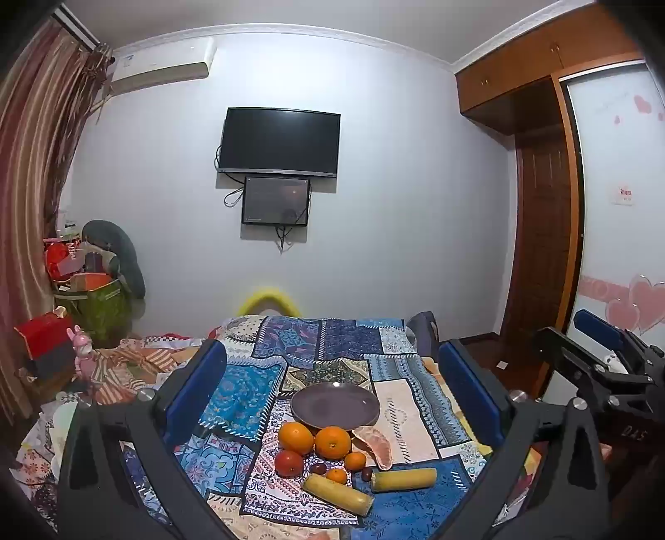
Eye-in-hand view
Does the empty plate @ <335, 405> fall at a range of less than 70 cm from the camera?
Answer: yes
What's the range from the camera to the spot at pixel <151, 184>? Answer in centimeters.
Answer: Approximately 128.7 cm.
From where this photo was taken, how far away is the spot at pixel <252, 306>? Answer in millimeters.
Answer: It's about 1547 mm away.
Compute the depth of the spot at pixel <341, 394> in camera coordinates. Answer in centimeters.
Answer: Depth: 55.7 cm.
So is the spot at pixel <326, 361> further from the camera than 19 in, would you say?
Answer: yes
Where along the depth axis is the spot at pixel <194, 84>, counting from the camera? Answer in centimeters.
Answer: I'd estimate 122.6 cm.
